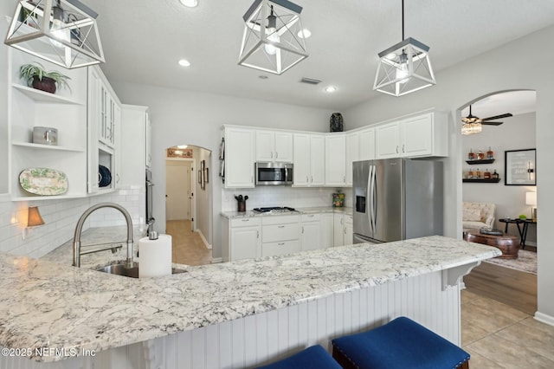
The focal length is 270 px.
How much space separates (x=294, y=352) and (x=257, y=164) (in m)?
3.56

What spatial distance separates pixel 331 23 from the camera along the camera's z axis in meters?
2.57

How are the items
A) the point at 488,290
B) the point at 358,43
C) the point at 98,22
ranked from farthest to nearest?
the point at 488,290
the point at 358,43
the point at 98,22

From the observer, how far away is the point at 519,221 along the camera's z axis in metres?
5.54

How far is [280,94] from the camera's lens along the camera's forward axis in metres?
4.68

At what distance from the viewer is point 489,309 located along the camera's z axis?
2.99m

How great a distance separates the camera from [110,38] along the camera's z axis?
2.81 m

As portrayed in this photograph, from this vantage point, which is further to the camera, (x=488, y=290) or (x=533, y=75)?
(x=488, y=290)

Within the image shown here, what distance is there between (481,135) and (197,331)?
318 inches

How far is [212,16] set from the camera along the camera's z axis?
246 centimetres

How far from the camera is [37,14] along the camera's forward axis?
1.12 m

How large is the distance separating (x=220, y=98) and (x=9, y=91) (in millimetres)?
3301

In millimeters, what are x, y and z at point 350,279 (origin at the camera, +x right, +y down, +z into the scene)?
(262, 339, 953)

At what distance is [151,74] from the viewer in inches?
148

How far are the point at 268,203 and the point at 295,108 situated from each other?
1.95 m

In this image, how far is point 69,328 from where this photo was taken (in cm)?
60

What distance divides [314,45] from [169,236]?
280 centimetres

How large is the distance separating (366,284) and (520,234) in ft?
22.7

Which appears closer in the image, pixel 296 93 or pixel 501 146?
pixel 296 93

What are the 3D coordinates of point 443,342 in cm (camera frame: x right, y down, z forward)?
(73, 69, 117)

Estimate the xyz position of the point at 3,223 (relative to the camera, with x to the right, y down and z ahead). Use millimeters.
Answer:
(-1591, 229, 1552)

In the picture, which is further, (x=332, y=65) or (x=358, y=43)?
(x=332, y=65)

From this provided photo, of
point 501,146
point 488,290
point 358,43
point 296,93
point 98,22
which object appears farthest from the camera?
point 501,146
